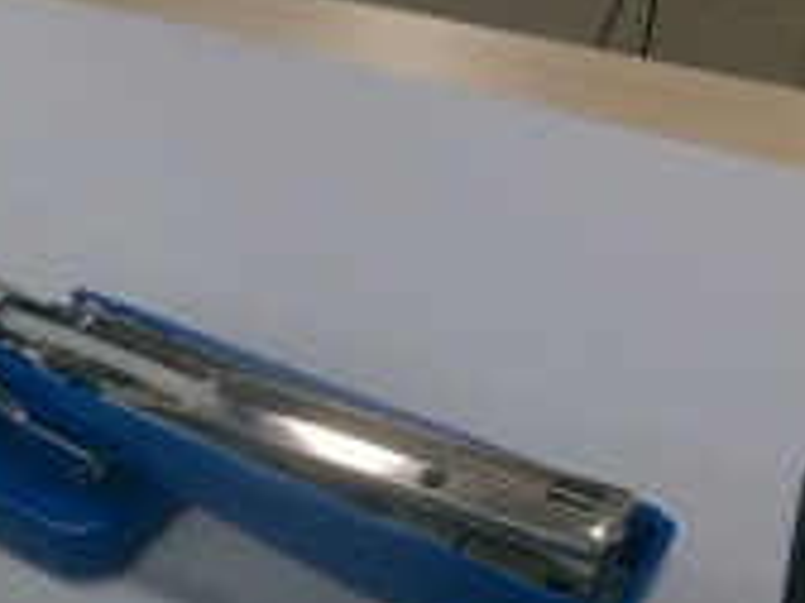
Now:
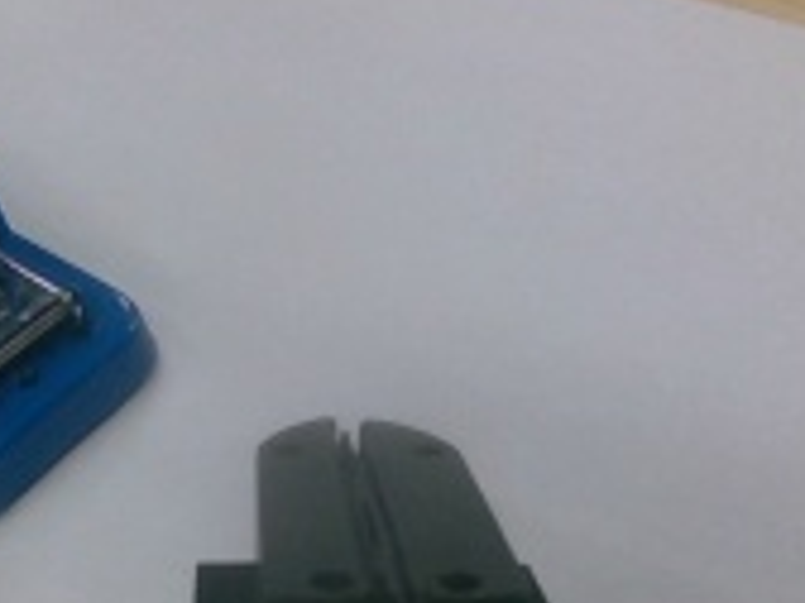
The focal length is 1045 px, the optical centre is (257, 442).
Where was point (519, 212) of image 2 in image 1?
[530, 314]
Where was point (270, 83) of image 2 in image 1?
[308, 211]
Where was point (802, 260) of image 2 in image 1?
[767, 349]
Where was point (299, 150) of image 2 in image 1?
[339, 266]
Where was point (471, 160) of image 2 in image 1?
[485, 272]
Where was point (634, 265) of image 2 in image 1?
[629, 355]
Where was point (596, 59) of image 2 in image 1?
[582, 188]
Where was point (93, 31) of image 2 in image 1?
[150, 168]
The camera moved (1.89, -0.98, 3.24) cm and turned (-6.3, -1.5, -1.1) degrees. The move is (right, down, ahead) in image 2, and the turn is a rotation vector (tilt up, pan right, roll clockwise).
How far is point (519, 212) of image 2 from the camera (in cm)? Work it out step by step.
Match in image 1: (530, 314)
Lens distortion: small
Corrected for the turn = (530, 314) rotated by (6.3, 1.5, 1.1) degrees = (569, 200)
Parallax in x = 569 - 519 = 50 px
Pixels from centre = 569 - 257 = 312 px
Depth = (focal length · move right - pixels from centre · move ahead) / parallax = (1045 · 1.89 - 312 · 3.24) / 50 = (1975.05 - 1010.88) / 50 = 964.17 / 50 = 19.3 cm
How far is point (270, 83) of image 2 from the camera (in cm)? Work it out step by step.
Match in image 1: (308, 211)
Lens distortion: small
Corrected for the turn = (308, 211) rotated by (6.3, 1.5, 1.1) degrees = (343, 88)
Parallax in x = 343 - 270 = 73 px
Pixels from centre = 343 - 257 = 86 px
Depth = (focal length · move right - pixels from centre · move ahead) / parallax = (1045 · 1.89 - 86 · 3.24) / 73 = (1975.05 - 278.64) / 73 = 1696.41 / 73 = 23.2 cm
